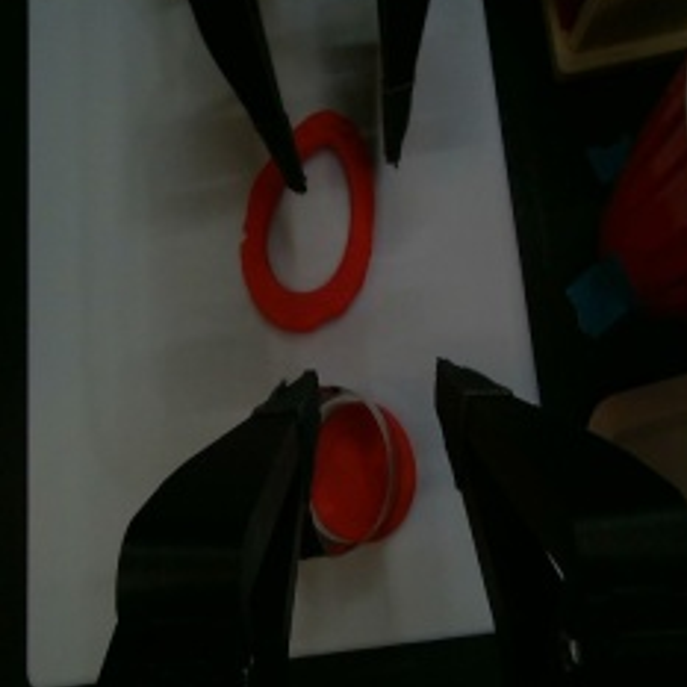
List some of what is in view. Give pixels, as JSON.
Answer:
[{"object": "metal cutter", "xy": [364, 476]}]

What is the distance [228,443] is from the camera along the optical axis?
9.8cm

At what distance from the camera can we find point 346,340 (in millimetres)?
225

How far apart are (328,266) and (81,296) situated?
0.13m

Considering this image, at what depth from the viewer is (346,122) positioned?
23.1 cm

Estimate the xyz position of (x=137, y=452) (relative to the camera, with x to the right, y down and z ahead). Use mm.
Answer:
(-102, 40, 229)

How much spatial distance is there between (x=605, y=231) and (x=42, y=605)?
0.30 metres

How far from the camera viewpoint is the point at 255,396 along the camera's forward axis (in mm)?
227

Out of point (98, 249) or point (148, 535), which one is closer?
point (148, 535)

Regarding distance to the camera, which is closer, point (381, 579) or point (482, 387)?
point (482, 387)

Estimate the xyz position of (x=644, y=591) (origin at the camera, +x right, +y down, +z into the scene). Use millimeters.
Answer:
(46, 28, 70)

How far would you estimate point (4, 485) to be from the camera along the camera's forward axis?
0.23 metres

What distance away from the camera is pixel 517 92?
0.761ft

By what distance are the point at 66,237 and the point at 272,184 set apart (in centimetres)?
11.4

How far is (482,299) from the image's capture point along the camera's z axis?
0.725ft

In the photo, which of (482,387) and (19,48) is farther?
(19,48)

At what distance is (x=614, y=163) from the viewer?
22.3 cm

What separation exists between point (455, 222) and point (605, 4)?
0.308 feet
